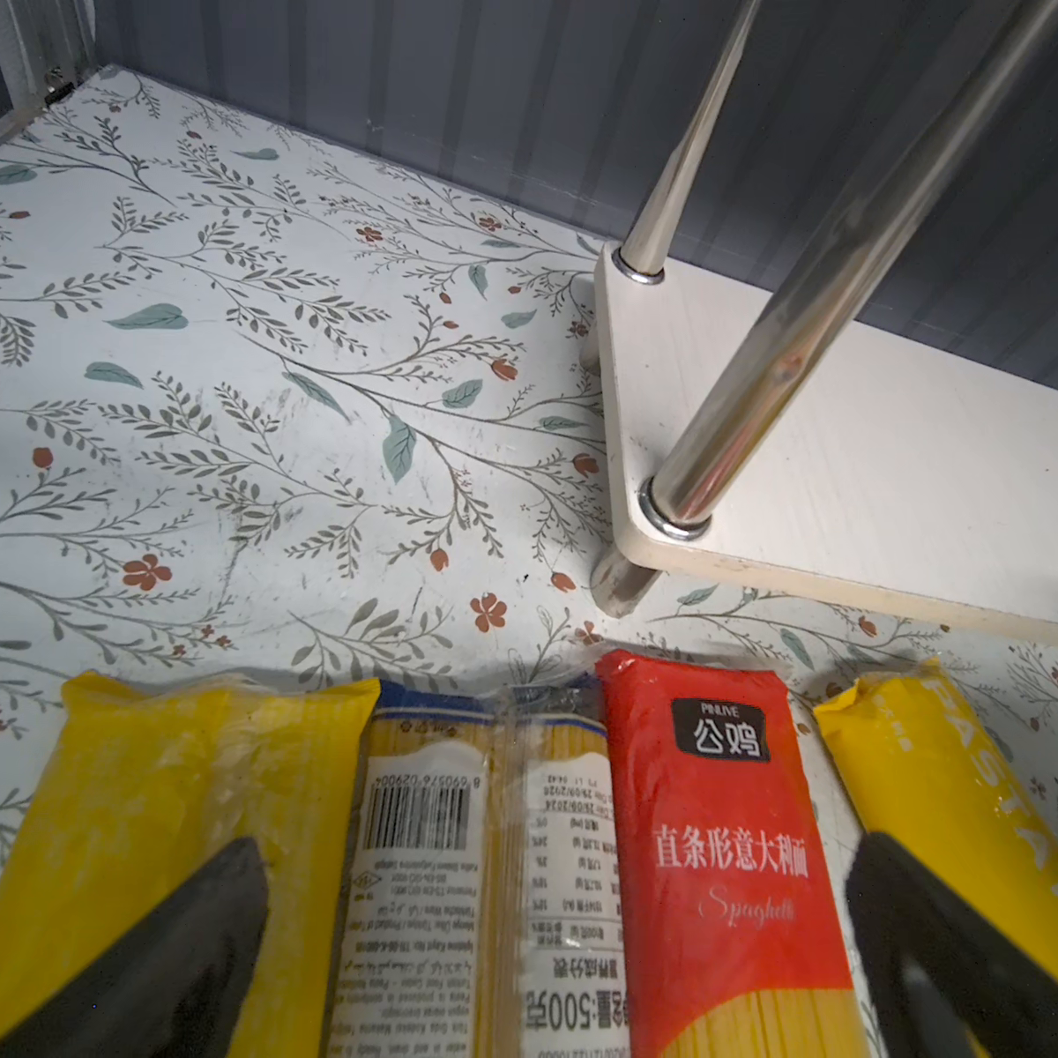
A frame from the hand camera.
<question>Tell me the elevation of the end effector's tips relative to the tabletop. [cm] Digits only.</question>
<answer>12.0</answer>
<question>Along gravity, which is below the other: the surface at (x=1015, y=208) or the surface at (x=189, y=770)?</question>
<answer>surface at (x=189, y=770)</answer>
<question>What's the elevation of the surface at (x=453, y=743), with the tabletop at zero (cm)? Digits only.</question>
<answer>2.1</answer>
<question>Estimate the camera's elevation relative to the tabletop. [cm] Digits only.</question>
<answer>22.0</answer>
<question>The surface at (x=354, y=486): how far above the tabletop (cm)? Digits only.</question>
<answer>0.0</answer>
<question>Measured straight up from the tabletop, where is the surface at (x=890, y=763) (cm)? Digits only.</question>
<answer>1.8</answer>
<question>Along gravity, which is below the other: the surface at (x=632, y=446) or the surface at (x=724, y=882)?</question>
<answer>surface at (x=724, y=882)</answer>
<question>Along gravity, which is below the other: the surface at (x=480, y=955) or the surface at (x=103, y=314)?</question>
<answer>surface at (x=103, y=314)</answer>
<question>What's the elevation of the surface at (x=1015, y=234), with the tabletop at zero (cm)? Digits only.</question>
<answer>9.5</answer>
